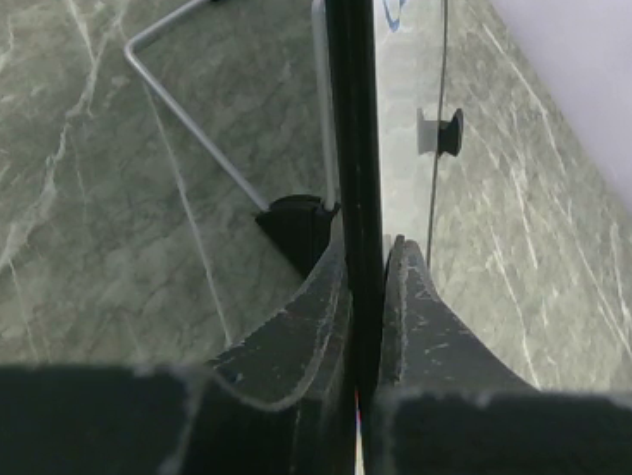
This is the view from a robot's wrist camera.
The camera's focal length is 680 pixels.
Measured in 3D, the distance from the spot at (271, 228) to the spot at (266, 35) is 12.4 cm.
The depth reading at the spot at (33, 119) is 29.1 cm.
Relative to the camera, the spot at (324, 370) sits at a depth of 8.3 cm.
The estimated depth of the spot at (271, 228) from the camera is 34.5 cm.
